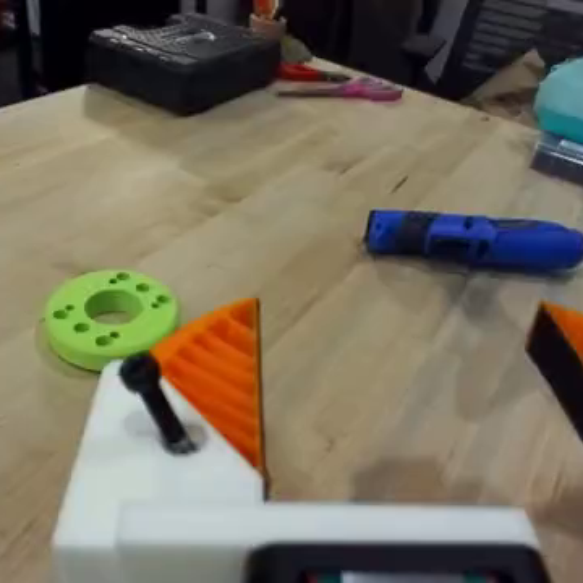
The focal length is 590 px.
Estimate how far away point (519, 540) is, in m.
0.099
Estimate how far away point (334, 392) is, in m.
0.393
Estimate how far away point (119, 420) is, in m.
0.136
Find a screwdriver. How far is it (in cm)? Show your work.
Pixel: (472, 242)
Endpoints: (481, 269), (486, 218)
Span in the image = √((486 − 481)² + (269 − 218)²) = 51 px
Real span ≈ 4.6 cm
Depth = focal length × real span / span in the image = 590 × 4.6 / 51 = 53.2 cm
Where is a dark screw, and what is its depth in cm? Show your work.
Pixel: (156, 402)
Endpoints: (132, 355), (178, 453)
Span in the image = √((178 − 132)² + (453 − 355)²) = 108 px
Real span ≈ 2.4 cm
Depth = focal length × real span / span in the image = 590 × 2.4 / 108 = 13.1 cm
